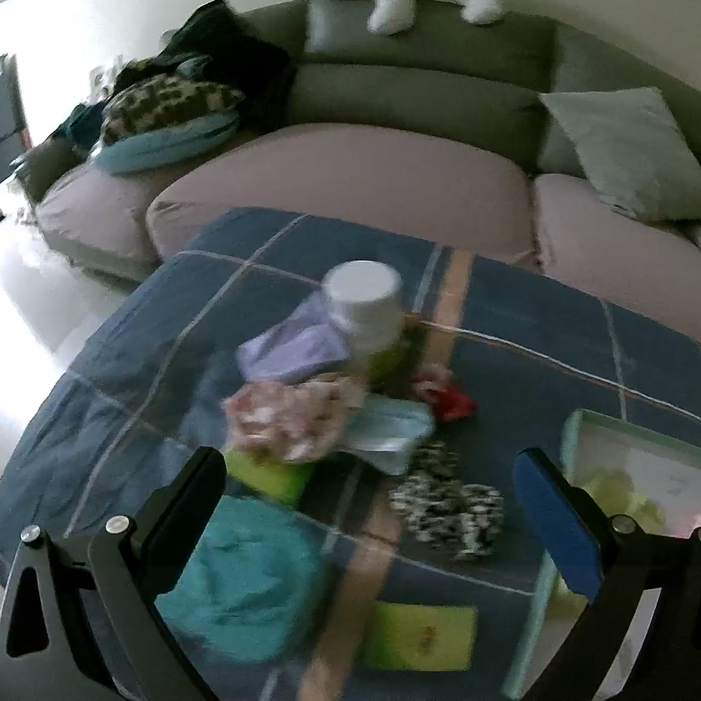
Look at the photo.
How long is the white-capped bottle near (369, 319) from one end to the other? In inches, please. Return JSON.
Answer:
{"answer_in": 2.7}
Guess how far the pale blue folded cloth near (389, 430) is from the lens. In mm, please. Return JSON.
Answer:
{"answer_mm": 233}
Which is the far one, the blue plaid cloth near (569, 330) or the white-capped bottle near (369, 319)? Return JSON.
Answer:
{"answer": "blue plaid cloth"}
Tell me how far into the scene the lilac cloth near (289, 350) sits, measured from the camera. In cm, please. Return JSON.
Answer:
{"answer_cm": 26.1}
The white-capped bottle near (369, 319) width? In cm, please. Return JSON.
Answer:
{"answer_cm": 4.8}
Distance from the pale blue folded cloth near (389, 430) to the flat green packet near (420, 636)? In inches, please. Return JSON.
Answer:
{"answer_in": 5.5}
